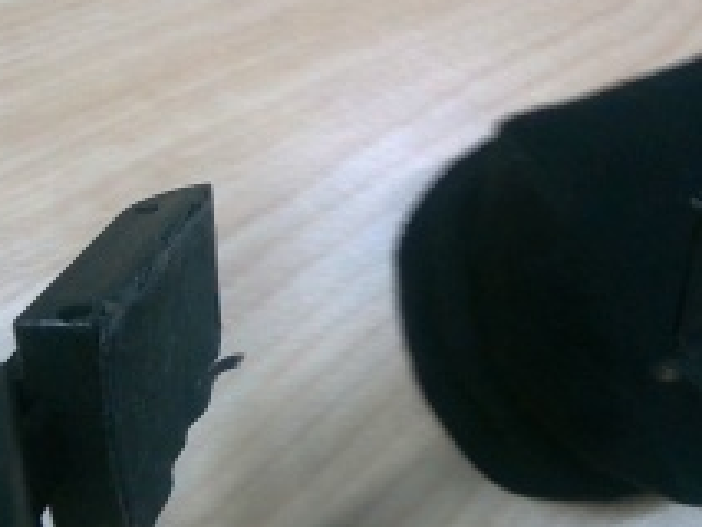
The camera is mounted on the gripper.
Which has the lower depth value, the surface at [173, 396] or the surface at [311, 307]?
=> surface at [173, 396]
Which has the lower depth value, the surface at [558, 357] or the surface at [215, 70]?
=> surface at [558, 357]
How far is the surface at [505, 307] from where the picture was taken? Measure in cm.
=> 13.9
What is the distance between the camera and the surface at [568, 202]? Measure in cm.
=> 15.0
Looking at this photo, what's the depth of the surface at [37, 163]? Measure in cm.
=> 14.7
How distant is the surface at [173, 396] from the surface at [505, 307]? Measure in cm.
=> 7.4
